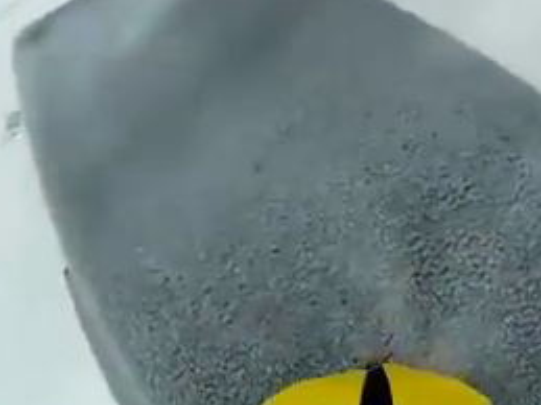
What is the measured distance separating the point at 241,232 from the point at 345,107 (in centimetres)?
6.1

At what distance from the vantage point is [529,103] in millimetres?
142

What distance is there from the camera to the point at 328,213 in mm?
143

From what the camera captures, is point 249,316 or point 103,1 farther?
point 103,1

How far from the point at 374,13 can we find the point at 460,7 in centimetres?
5.3

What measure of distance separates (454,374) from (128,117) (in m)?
0.17

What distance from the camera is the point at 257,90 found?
18.2 centimetres

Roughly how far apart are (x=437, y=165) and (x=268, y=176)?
0.194ft

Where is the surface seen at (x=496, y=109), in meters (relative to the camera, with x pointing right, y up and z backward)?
(0.081, 0.034, -0.144)

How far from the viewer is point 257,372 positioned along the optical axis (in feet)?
0.41

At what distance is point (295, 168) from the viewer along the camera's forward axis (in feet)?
0.51

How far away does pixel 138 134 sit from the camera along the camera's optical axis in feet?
0.62

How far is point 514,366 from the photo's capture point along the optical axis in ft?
0.34

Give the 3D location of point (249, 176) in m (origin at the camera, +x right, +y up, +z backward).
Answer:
(-0.008, 0.009, -0.161)

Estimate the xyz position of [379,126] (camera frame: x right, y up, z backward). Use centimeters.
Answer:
(3.9, 2.8, -15.5)

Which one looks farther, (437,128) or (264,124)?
(264,124)

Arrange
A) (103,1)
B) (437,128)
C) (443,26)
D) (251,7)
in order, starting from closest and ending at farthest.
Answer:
1. (437,128)
2. (443,26)
3. (251,7)
4. (103,1)

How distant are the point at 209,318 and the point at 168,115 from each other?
3.68 inches

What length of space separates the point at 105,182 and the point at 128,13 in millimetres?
131

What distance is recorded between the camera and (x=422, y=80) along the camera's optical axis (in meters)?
0.16

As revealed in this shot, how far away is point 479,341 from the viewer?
4.31 inches

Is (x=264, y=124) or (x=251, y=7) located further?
(x=251, y=7)

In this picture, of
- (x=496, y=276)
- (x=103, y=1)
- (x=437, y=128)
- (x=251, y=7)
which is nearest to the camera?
(x=496, y=276)
